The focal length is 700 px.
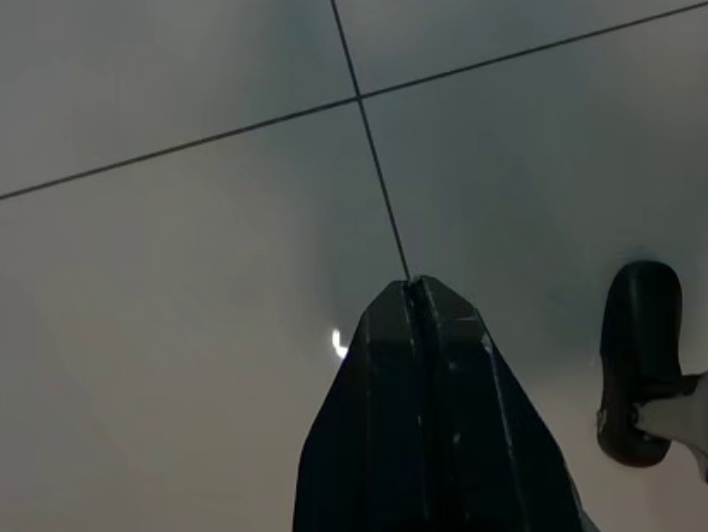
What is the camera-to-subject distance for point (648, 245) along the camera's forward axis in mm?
657

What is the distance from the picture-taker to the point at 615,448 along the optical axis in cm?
65.7

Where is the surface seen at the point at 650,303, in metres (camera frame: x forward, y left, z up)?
(0.637, -0.271, -0.035)

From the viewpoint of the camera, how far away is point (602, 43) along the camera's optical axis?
629 millimetres

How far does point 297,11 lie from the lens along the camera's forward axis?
61.5 cm

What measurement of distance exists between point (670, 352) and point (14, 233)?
60.6 centimetres

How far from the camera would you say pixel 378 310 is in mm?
93

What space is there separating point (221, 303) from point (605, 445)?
38.4 centimetres

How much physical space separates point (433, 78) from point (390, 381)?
0.581 meters

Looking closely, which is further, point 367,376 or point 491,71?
point 491,71

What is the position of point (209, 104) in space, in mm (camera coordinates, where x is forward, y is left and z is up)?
(624, 129, 144)

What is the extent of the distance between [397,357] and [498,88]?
58.8cm

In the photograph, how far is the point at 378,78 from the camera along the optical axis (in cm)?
62.3

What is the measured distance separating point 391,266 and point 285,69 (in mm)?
201

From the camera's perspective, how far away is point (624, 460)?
65.9cm

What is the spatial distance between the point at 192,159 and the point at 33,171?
0.142 meters

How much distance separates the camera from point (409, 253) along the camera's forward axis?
2.118ft

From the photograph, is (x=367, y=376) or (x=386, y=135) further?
(x=386, y=135)

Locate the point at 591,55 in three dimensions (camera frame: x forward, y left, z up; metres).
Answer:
(0.630, -0.218, 0.193)

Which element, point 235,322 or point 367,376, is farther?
point 235,322

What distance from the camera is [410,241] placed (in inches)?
25.35
